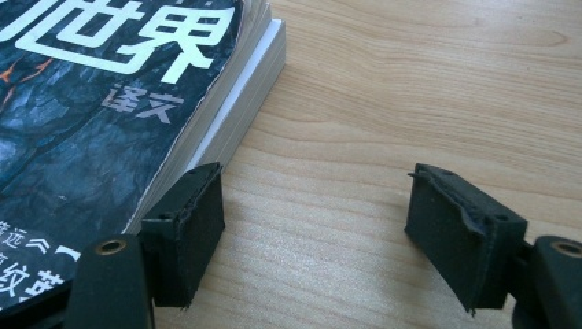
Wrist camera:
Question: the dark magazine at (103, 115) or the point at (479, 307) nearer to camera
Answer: point at (479, 307)

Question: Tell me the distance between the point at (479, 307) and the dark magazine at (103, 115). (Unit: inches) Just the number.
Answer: 4.6

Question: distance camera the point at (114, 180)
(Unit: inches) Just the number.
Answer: 3.3

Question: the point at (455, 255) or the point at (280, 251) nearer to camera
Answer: point at (455, 255)

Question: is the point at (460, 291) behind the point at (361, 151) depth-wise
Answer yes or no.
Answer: no

